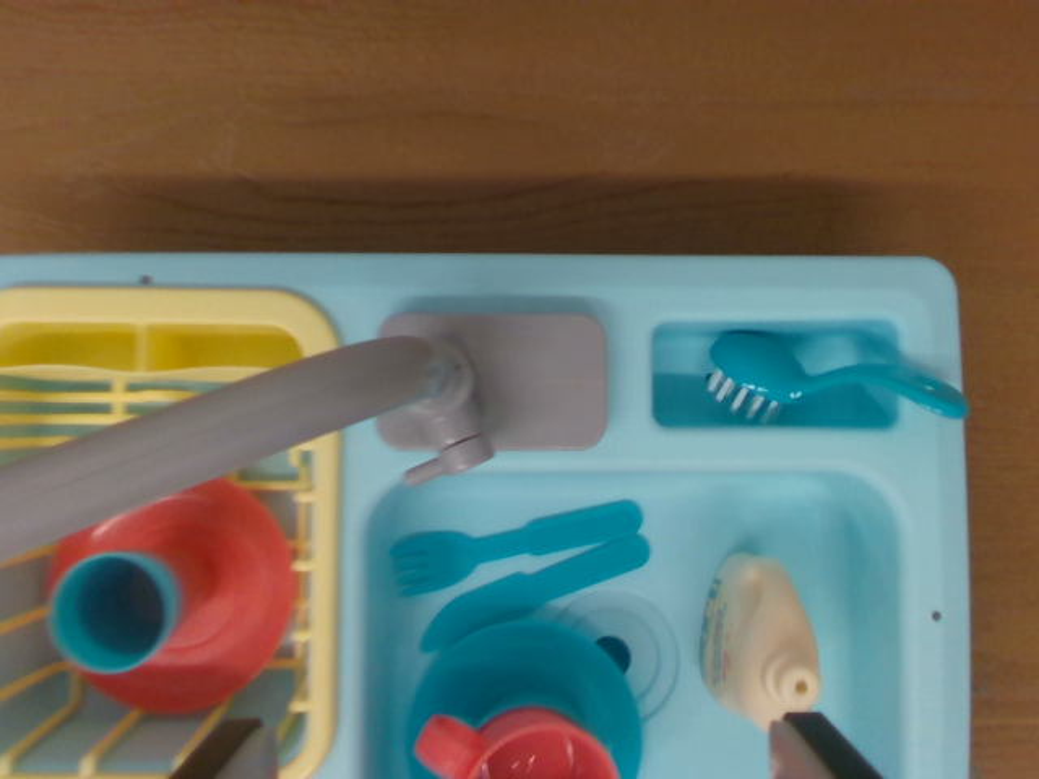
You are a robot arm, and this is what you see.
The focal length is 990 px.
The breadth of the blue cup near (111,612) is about 4.4 centimeters.
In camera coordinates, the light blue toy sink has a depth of 38.9 centimeters.
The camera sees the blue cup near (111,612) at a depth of 37.4 centimeters.
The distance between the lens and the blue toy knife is 42.6 centimeters.
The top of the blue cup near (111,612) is 12.6 centimeters above the work surface.
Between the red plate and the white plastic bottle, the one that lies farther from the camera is the red plate.
